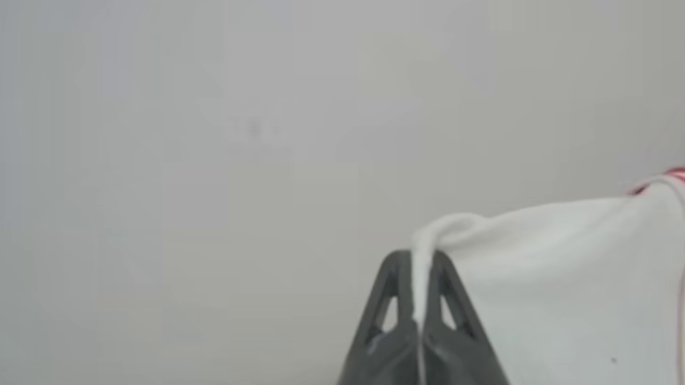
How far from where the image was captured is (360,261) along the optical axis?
44.4cm

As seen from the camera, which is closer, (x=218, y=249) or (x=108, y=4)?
(x=108, y=4)

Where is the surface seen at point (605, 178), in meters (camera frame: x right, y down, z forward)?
(0.227, -0.012, 0.406)

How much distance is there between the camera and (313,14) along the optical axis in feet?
1.163

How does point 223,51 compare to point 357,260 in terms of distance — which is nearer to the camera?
point 223,51

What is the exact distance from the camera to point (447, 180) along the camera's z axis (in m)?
0.404

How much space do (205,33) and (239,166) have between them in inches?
3.89

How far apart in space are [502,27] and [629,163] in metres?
0.166

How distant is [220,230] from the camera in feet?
1.389

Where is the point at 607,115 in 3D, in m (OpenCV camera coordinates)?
(0.212, -0.063, 0.377)

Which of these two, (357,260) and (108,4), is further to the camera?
(357,260)

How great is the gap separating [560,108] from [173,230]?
32.2 centimetres

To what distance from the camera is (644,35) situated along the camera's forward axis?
0.361 metres

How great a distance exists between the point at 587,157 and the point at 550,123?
0.050 meters

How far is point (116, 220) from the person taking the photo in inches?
16.31

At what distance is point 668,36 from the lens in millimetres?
361

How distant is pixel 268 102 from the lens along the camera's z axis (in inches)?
14.84

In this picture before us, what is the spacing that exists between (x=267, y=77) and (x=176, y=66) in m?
0.061

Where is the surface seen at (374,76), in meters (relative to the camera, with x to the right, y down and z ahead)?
(0.024, -0.085, 0.369)

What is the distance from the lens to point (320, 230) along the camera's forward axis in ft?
1.401

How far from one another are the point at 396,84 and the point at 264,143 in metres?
0.109
